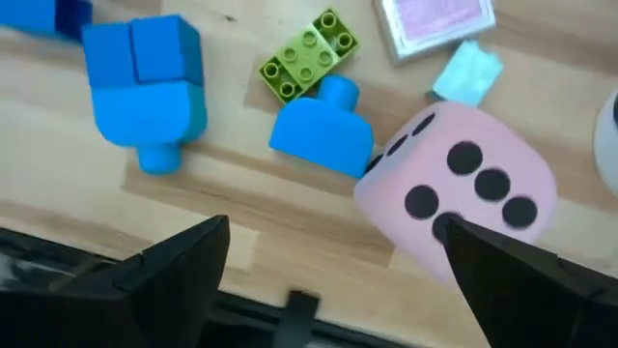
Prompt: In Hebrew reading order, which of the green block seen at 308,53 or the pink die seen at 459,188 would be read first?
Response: the pink die

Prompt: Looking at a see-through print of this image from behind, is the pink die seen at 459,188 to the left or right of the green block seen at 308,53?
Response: left

